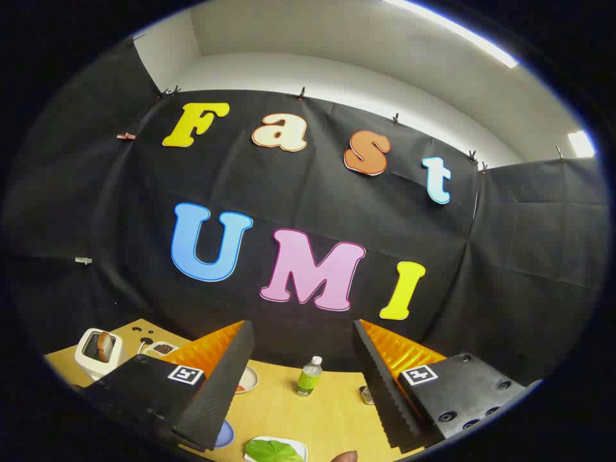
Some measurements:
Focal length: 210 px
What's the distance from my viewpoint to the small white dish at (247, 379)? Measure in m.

I'd estimate 0.521 metres.

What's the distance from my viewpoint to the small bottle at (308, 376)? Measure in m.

I'd estimate 0.471 metres.

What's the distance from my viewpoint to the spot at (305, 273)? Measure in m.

I'd estimate 0.758 metres.

